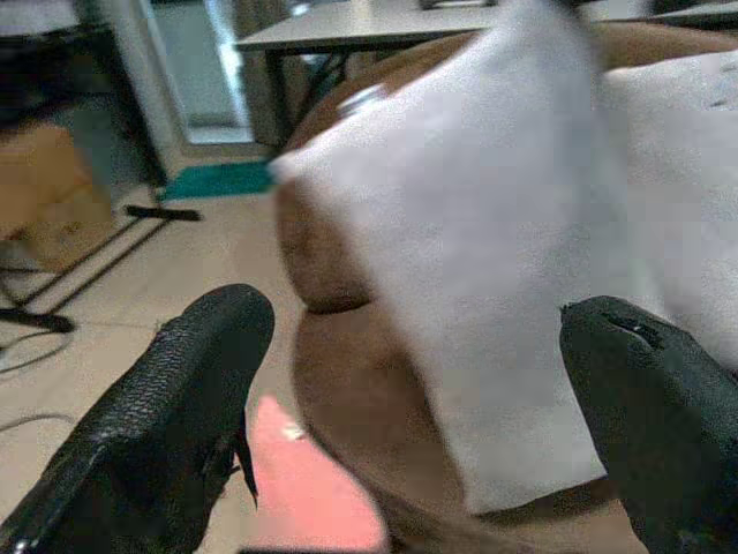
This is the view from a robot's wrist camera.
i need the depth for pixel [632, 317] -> 0.082 m
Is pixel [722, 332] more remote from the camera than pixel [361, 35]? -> no
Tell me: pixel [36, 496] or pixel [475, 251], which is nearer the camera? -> pixel [36, 496]
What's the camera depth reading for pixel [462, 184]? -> 0.364 m
